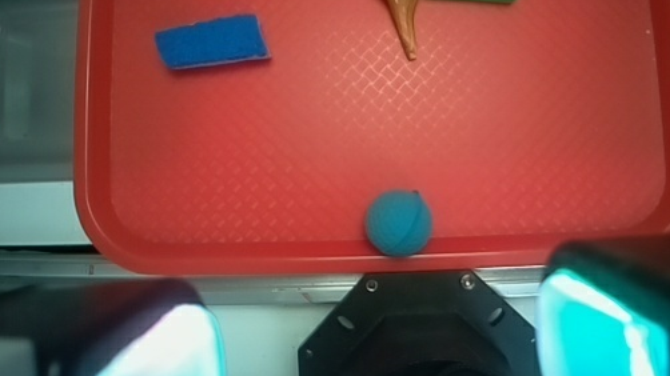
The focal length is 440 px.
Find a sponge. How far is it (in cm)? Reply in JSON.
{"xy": [214, 43], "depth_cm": 27.0}
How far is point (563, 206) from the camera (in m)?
0.28
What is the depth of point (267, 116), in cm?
28.7
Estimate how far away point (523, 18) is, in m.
0.29
